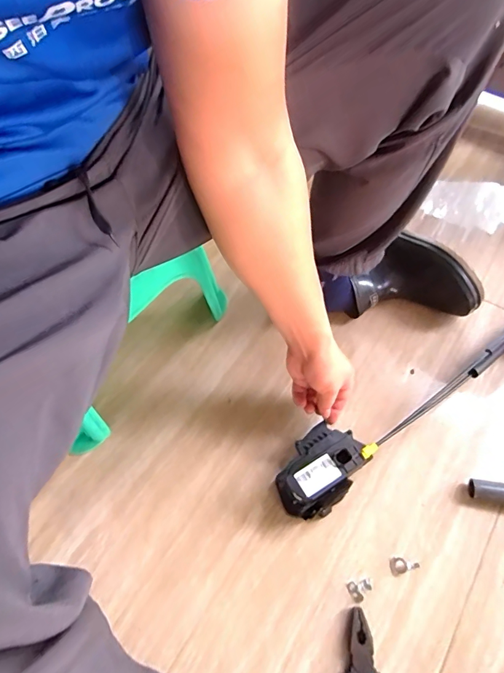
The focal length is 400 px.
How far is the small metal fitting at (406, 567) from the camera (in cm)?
50.3
